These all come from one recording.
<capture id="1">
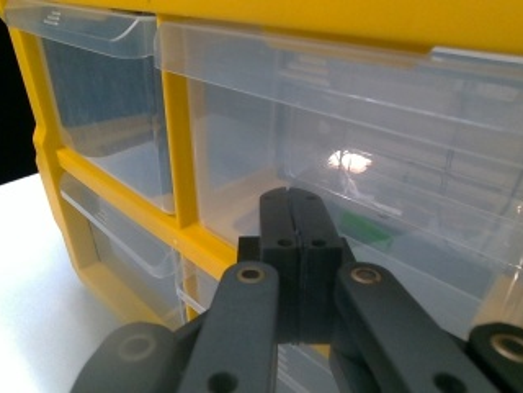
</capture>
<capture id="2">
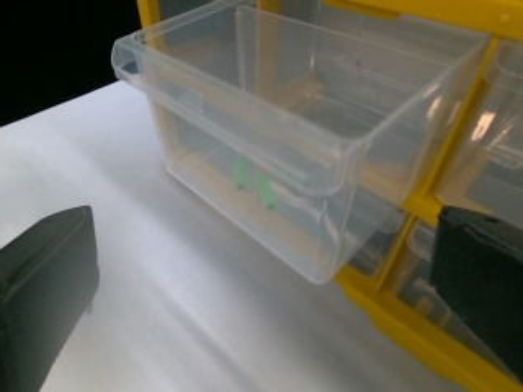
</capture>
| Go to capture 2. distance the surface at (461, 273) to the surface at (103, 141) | 422 millimetres |
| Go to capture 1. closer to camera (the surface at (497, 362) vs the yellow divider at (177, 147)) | The surface at (497, 362) |
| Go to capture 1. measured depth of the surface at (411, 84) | 75 millimetres |
